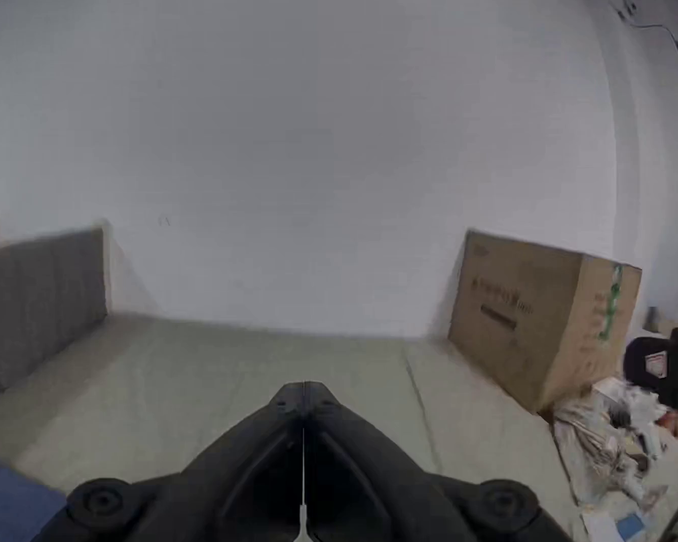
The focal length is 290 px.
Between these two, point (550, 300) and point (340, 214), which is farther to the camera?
point (340, 214)

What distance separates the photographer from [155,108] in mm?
852

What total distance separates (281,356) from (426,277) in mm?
676

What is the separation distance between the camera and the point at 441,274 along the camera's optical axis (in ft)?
3.97

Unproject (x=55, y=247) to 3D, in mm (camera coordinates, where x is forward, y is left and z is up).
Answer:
(582, 850, 62)

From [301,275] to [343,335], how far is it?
303mm

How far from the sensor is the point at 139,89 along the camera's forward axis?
0.81 m

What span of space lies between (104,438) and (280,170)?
98.4 centimetres

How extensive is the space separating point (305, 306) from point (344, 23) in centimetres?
119.4

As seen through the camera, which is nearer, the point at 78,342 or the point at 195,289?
the point at 78,342

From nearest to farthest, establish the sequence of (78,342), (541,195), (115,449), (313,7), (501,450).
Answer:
(115,449)
(501,450)
(78,342)
(313,7)
(541,195)

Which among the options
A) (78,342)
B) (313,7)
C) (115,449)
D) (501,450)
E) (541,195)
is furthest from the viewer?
(541,195)

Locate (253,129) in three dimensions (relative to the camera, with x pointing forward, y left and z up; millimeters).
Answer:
(949, 308, 526)

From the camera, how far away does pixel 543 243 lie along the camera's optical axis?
4.215 ft

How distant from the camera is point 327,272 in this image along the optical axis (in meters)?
1.12

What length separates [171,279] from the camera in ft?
3.35

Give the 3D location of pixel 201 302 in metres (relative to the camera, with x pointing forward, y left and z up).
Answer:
(1.063, 0.546, -0.131)

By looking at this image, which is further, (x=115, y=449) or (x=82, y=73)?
(x=82, y=73)

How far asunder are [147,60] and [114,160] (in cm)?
45.1

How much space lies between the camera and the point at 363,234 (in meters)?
1.11

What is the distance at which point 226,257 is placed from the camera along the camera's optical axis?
3.420 ft

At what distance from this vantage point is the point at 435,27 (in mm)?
949

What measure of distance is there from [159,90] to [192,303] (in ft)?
2.92
